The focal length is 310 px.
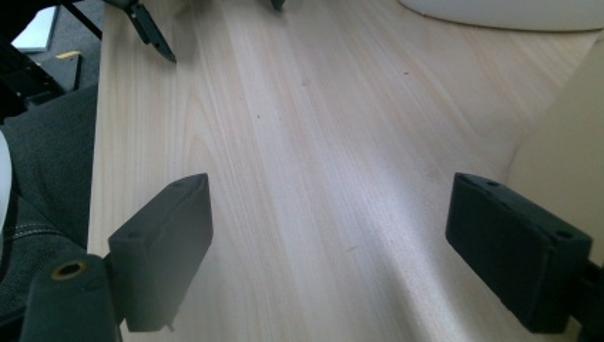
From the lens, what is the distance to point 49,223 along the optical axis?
0.28 m

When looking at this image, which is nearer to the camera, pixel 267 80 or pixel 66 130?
pixel 267 80

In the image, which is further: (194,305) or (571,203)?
(194,305)

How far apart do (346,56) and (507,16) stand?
10.6 cm

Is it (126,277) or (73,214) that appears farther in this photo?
(73,214)

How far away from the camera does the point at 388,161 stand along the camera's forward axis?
0.575ft

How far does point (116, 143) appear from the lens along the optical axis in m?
0.21

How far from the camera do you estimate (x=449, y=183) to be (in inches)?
6.48

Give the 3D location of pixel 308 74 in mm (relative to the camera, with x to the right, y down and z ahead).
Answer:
(5, -66, 215)

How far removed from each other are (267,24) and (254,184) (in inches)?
5.55

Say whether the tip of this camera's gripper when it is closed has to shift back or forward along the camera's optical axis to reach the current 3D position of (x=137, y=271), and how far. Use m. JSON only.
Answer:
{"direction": "back", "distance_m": 0.049}

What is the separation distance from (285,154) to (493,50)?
0.15 meters

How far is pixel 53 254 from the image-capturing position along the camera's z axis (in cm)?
26.0

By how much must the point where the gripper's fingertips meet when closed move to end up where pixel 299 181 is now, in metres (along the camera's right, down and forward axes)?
(-0.010, 0.000, 0.064)

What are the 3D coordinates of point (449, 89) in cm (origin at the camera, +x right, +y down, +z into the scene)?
(9.3, -5.1, 19.4)

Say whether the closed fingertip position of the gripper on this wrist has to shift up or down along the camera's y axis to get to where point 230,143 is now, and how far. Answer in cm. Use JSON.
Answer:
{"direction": "up", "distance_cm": 2.4}

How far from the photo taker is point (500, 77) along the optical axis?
0.19m

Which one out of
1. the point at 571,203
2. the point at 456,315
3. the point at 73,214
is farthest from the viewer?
the point at 73,214

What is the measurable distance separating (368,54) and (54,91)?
146.2cm

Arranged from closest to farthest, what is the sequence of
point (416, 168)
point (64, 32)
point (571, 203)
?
point (571, 203) < point (416, 168) < point (64, 32)

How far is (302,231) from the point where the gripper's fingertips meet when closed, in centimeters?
5.6

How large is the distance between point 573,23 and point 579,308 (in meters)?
0.21

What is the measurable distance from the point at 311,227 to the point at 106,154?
0.15 metres

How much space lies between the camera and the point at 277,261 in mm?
157

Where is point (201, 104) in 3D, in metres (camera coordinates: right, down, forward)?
(-0.069, -0.046, 0.214)

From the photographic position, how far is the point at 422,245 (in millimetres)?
151

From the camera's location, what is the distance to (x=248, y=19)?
0.25 meters
